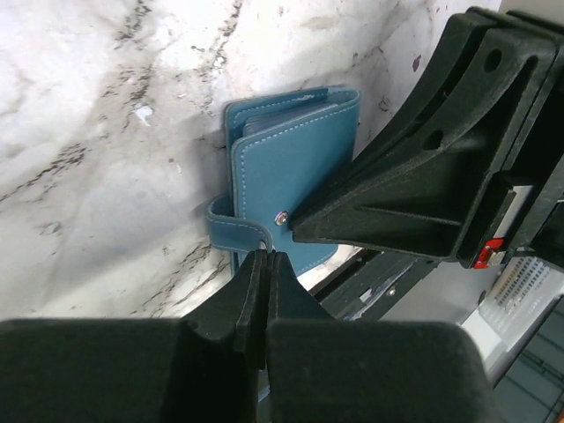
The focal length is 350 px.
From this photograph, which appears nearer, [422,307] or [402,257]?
[402,257]

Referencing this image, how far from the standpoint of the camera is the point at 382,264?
1.116 ft

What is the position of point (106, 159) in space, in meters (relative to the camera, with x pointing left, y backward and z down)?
(0.064, -0.123, -0.020)

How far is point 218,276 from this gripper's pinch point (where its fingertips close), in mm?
55

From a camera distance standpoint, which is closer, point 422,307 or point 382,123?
point 382,123

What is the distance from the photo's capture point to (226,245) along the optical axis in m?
0.158

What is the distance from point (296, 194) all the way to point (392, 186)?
4.6 centimetres

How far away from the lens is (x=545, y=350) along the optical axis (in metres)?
2.146

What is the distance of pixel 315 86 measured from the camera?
170 mm

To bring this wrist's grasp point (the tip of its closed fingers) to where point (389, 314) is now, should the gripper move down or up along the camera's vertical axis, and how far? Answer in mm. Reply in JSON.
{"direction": "down", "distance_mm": 103}

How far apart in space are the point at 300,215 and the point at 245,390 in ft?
0.391

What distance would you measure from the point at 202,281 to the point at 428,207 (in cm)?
12.2

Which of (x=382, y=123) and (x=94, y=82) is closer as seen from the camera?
(x=94, y=82)

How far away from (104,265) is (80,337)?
0.409 ft

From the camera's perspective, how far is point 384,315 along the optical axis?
1.369 feet

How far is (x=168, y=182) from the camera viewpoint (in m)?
0.143

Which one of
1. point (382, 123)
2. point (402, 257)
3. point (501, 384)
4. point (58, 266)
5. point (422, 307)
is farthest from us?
point (501, 384)

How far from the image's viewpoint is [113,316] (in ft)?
0.520

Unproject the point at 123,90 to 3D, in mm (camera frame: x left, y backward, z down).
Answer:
(54, -116, -42)

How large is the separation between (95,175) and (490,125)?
0.495ft

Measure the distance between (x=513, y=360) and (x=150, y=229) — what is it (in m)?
2.653

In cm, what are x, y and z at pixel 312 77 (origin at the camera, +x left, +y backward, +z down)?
(-1.3, -16.6, -6.7)

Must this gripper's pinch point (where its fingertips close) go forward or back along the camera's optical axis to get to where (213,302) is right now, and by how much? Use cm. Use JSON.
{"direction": "back", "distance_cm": 6.1}

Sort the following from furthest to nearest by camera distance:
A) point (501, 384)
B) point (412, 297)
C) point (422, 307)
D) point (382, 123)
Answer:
point (501, 384) > point (422, 307) > point (412, 297) > point (382, 123)

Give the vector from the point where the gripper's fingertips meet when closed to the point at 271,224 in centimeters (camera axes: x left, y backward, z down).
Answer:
(0.0, -2.1, -1.5)

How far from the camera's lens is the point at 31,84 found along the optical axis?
0.099 m

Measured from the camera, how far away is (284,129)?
0.475ft
